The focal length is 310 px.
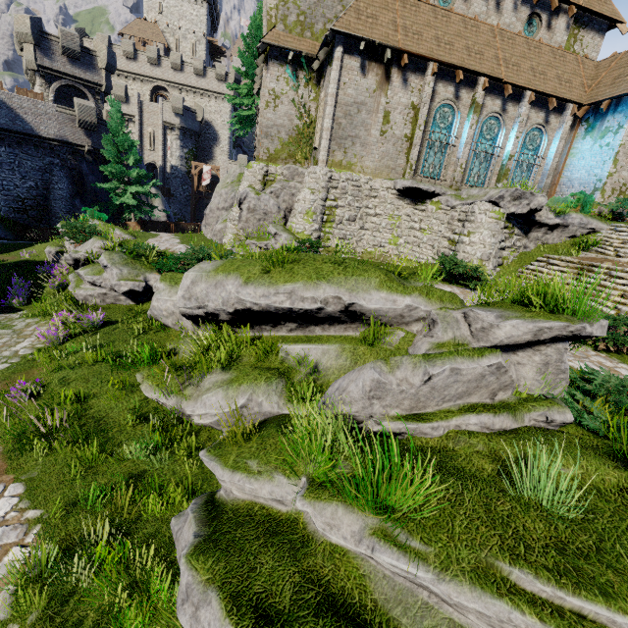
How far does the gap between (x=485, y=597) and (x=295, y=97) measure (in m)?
21.4

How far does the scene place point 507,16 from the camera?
18.5 meters

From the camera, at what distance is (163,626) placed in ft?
12.5

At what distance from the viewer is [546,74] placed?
17.6 metres

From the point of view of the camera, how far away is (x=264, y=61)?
17562 mm

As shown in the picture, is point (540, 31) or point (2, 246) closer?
point (540, 31)

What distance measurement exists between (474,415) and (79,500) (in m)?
6.30

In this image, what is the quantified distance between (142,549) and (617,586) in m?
5.44

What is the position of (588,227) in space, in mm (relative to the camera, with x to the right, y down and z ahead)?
(13313, -4215, 15242)

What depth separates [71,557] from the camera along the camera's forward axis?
4.34 metres

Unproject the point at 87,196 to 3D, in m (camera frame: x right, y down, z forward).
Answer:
(-20.29, -10.52, 28.17)

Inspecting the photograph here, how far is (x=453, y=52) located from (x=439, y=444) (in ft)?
65.1

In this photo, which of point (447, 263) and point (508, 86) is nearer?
point (447, 263)

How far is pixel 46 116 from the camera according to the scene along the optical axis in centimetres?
2528

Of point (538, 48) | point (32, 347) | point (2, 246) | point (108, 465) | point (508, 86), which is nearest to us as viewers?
point (108, 465)

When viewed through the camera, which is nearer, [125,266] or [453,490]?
[453,490]

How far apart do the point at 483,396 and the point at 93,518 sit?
19.8 feet

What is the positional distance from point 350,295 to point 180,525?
4.90m

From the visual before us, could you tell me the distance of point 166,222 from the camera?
1126 inches

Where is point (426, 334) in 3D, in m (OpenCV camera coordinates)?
(2.24, 0.40, 6.27)

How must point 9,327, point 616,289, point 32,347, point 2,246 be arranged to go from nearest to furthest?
point 32,347 < point 9,327 < point 616,289 < point 2,246

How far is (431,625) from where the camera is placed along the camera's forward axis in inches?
98.0

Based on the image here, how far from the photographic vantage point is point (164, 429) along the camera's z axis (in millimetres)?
6844
